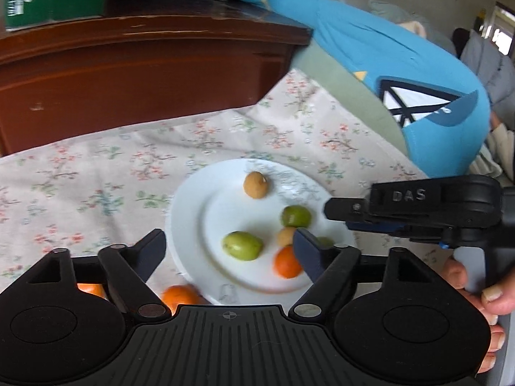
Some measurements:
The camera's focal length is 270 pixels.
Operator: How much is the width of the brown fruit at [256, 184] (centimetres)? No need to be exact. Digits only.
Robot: 3
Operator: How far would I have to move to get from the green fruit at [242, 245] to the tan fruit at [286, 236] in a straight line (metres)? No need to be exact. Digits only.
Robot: 0.05
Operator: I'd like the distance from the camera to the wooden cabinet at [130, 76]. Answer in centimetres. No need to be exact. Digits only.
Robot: 30
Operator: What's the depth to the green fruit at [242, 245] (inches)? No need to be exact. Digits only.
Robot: 9
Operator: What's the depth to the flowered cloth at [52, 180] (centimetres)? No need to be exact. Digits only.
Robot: 27
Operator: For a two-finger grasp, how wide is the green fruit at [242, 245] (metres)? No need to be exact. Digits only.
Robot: 0.04
